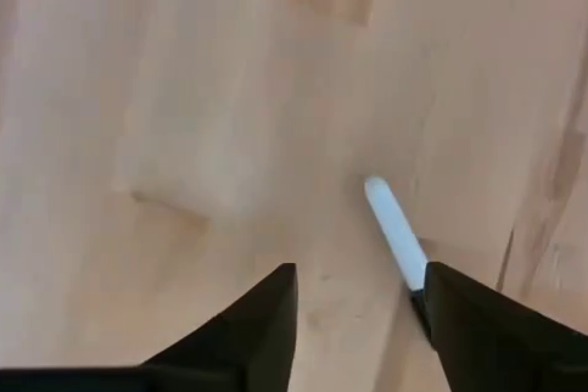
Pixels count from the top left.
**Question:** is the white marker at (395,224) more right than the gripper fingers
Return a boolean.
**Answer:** True

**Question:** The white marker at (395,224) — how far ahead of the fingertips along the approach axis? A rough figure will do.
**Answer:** Approx. 6 centimeters.

